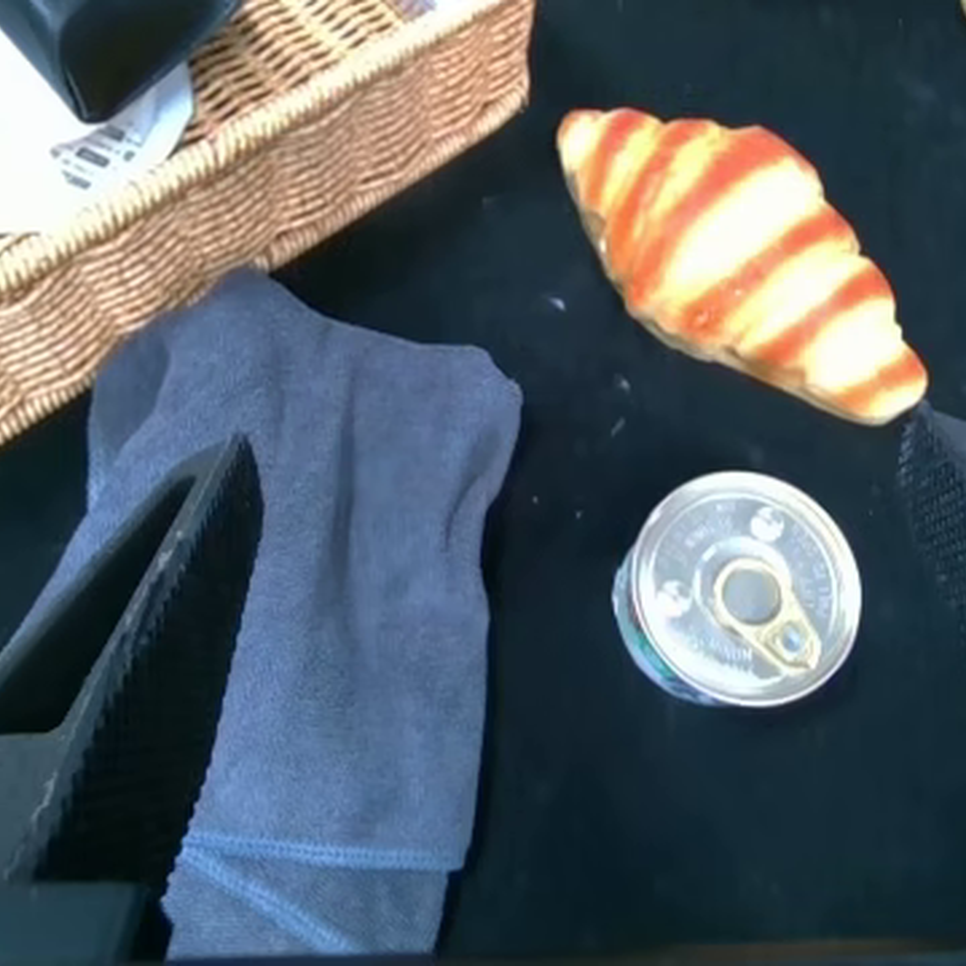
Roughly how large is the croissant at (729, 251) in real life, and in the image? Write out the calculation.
True span ≈ 12.2 cm
Opposite edges: (640, 113), (834, 412)
Apparent span = √((834 - 640)² + (412 - 113)²) = 356 px
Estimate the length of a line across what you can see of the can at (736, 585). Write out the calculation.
True span ≈ 6.6 cm
Opposite edges: (736, 473), (736, 704)
Apparent span = 704 - 473 = 231 px
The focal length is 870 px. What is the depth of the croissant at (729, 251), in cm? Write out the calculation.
Distance = focal length × true span / apparent span = 870 × 12.2 / 356 = 29.8 cm
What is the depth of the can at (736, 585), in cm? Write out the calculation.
Distance = focal length × true span / apparent span = 870 × 6.6 / 231 = 24.9 cm
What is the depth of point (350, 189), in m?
0.294
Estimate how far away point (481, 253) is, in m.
0.310
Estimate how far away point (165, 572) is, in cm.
9.3
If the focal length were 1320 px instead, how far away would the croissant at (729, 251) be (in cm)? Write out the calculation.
Distance = focal length × true span / apparent span = 1320 × 12.2 / 356 = 45.2 cm
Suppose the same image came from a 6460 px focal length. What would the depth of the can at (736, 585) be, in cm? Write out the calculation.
Distance = focal length × true span / apparent span = 6460 × 6.6 / 231 = 184.6 cm
